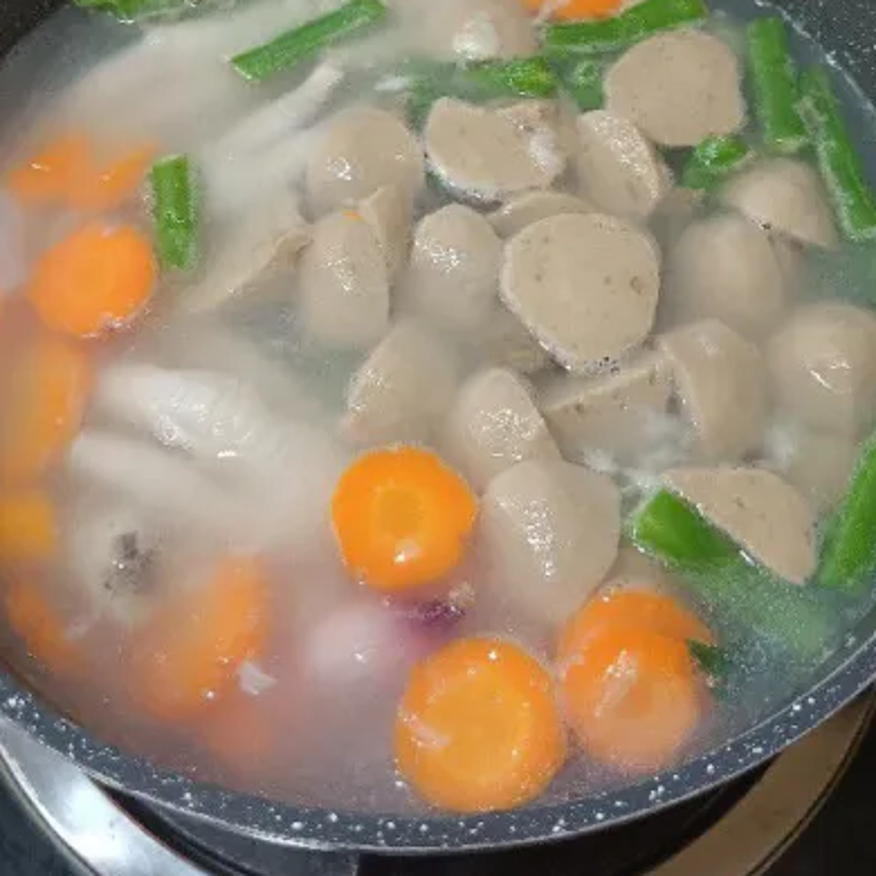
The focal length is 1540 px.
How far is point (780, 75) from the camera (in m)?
0.373
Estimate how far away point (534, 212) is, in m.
0.355
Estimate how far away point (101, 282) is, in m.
0.346
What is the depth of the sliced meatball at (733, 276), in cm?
34.6
